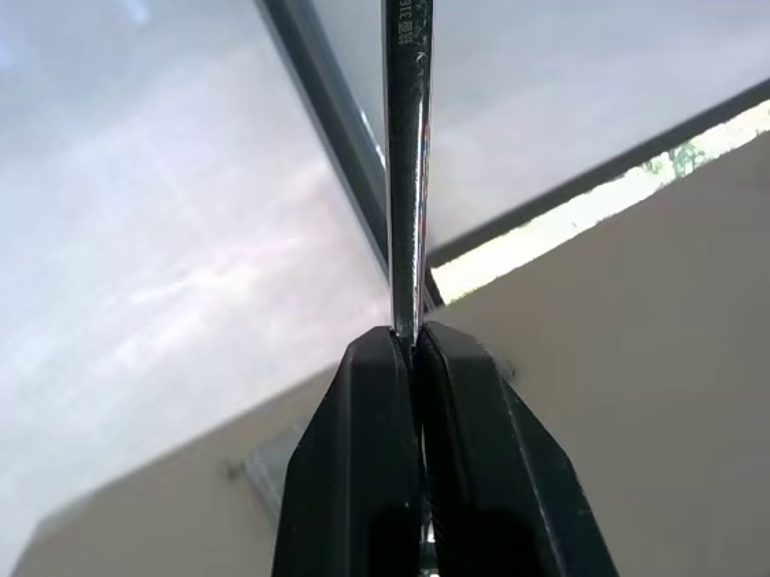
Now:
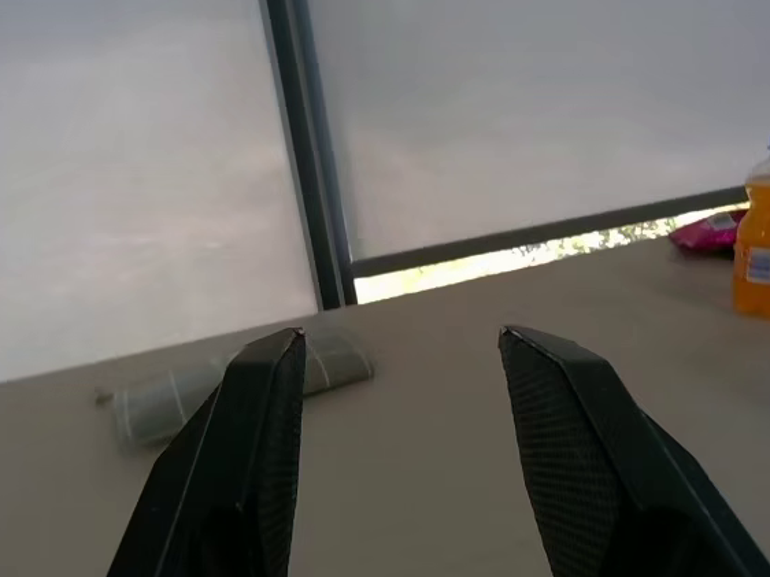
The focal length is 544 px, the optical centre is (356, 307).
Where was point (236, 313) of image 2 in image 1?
[322, 339]
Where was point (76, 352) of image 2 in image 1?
[179, 423]
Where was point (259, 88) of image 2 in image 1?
[284, 106]
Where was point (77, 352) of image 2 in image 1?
[180, 422]
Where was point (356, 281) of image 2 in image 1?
[434, 272]
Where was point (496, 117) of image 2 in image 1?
[534, 60]
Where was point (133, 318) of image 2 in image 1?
[224, 374]
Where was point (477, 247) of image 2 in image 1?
[549, 202]
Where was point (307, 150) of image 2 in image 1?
[349, 154]
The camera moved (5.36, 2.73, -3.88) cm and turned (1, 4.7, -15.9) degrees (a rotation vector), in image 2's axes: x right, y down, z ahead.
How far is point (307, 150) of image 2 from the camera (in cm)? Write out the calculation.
In image 1: (349, 154)
Lens distortion: small
Without the rotation = (349, 154) rotated by (-1, -4.7, 15.9) degrees = (346, 162)
Disparity in x = 346 - 307 = 39 px
Pixels from centre = 346 - 356 = -10 px
Depth = (focal length · move right - pixels from centre · move ahead) / disparity = (544 · 5.36 - (-10) · (-3.88)) / 39 = (2915.84 - 38.8) / 39 = 2877.04 / 39 = 73.8 cm
